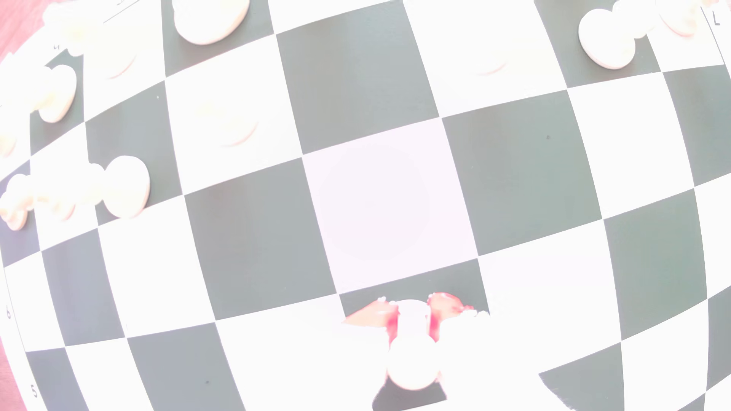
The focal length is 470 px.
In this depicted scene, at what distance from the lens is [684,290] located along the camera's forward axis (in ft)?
0.377

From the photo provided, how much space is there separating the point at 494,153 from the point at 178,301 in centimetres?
9.9

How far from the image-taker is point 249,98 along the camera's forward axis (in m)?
0.123

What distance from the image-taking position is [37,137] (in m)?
0.129

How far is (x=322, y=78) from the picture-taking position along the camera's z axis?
0.122 metres

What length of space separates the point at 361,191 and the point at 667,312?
9.9cm

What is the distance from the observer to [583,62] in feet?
0.384

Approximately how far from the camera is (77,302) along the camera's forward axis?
0.419 ft

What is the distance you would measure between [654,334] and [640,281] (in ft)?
0.062

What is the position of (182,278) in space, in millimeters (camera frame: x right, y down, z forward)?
(-58, 18, 125)

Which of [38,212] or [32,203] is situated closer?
[32,203]

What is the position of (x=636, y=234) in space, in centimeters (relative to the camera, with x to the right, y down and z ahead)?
(7.2, 0.5, 11.6)

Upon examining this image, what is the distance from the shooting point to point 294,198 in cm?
12.2

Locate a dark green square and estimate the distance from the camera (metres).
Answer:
(455, 281), 0.120 metres

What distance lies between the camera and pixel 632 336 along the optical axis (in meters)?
0.116

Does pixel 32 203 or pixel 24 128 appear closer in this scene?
pixel 32 203

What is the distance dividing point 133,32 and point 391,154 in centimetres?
9.9
